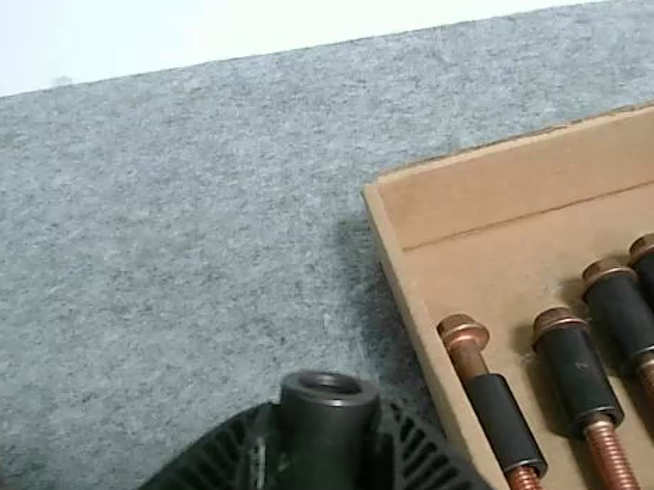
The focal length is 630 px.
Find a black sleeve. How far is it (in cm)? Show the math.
Location: (316, 486)
Endpoints: (265, 469), (374, 481)
Size in pixels = √((374 - 265)² + (481 - 469)²) = 110 px
Physical size ≈ 2.2 cm
Depth = focal length · physical size / size in pixels = 630 · 2.2 / 110 = 12.6 cm
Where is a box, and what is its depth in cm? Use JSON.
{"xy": [550, 193], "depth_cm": 26.7}
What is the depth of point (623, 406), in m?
0.205
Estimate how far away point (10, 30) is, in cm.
40.7
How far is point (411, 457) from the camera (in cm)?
11.1
